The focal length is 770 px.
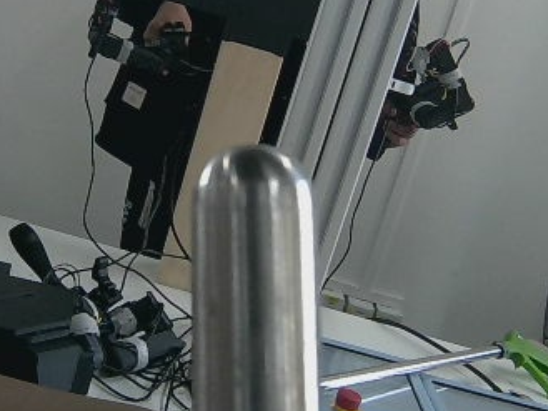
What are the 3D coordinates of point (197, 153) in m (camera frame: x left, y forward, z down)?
(0.117, 1.175, -0.079)

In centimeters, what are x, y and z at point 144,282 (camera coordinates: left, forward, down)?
(20.3, 120.2, 12.0)

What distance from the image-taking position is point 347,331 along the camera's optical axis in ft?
4.128

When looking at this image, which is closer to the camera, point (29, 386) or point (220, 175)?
point (220, 175)

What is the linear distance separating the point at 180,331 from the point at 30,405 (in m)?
0.463

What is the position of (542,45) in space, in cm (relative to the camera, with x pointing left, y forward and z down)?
(-84.9, 252.7, -51.0)

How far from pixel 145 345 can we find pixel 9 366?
27.3 cm

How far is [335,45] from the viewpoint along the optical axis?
0.541 metres

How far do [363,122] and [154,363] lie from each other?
49.3 cm

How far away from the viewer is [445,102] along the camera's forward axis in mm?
1230

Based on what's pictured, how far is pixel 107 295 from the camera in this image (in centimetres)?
95.6

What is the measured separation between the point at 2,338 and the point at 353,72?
14.61 inches

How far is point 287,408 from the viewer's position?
0.122m

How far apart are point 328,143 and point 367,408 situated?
487 mm

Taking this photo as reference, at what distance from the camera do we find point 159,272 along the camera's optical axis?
1221 mm

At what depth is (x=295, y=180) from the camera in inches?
5.17

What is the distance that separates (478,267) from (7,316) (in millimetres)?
2207

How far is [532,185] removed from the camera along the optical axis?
2.623 metres

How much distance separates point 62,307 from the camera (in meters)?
0.729
